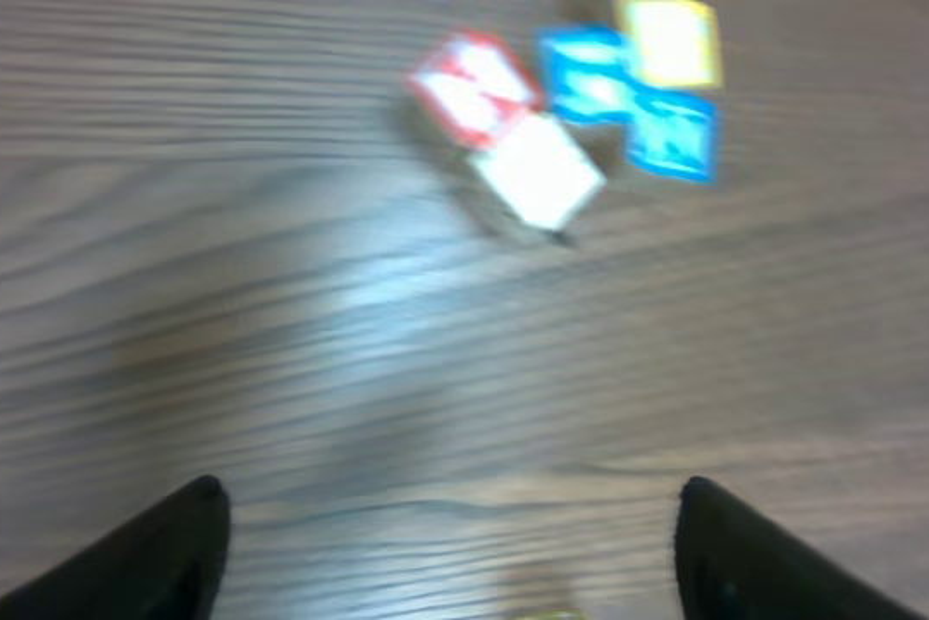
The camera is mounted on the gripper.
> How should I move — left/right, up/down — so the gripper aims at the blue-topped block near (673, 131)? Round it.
That's 0.08 metres right and 0.04 metres up.
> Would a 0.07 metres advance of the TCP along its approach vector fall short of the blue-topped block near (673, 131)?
yes
